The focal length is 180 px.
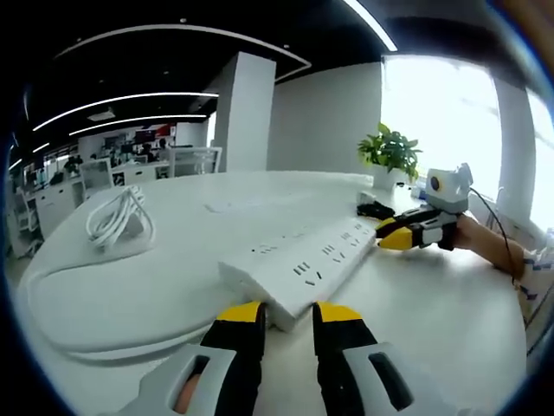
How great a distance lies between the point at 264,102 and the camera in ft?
8.239

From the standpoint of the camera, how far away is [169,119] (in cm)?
384.7

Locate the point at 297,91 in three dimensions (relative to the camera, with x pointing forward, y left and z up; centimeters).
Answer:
(276.3, -20.5, 232.0)

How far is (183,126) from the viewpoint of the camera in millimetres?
4228

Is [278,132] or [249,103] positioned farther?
[278,132]

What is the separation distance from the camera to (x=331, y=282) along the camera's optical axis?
0.450 feet

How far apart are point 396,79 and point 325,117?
1311 mm

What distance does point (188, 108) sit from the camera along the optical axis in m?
3.978

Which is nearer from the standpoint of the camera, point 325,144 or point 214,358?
point 214,358

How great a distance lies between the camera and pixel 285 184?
27.03 inches

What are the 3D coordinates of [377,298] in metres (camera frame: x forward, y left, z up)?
(0.153, -0.090, -0.077)

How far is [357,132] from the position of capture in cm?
222.7

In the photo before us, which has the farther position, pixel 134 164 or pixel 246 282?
pixel 134 164

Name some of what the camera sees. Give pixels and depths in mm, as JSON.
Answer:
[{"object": "white bench", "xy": [415, 312], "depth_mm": 129}, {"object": "potted plant", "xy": [391, 156], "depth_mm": 780}, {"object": "strip", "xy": [299, 264], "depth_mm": 138}]

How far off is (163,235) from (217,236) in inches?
3.40

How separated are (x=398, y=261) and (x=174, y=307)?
27.0 centimetres

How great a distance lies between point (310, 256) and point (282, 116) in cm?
358.2

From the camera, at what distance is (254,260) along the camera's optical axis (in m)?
0.129
